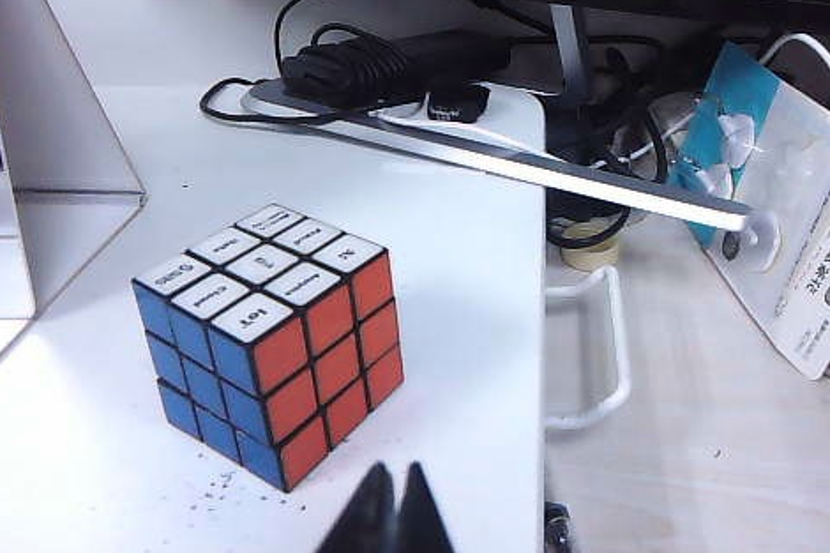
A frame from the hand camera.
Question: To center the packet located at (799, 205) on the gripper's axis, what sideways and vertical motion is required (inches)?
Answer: Move 6.2 in to the right and 5.3 in down.

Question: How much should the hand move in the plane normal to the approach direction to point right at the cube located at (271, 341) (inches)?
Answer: To center the cube located at (271, 341) on the tool axis, the gripper moves 1.9 in to the left and 3.0 in down.

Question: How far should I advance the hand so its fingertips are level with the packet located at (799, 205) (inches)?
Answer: 9.9 in from the fingertips.

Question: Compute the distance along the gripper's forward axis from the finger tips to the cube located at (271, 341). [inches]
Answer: That'd be 3.9 in.

